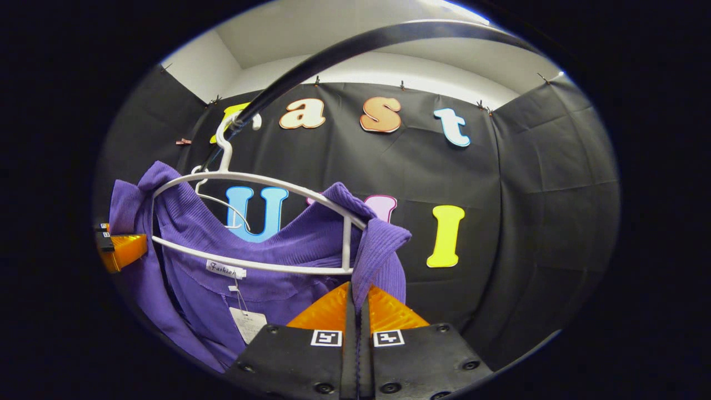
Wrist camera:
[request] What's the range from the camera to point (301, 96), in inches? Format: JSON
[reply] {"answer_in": 29.9}
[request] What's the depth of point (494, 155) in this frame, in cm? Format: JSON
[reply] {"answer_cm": 72.4}
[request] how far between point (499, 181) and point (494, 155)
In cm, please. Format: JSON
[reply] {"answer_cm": 16.6}
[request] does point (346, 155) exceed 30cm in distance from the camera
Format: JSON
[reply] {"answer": true}
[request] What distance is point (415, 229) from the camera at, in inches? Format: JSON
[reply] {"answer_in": 25.6}
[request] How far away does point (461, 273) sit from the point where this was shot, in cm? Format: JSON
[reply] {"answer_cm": 62.0}
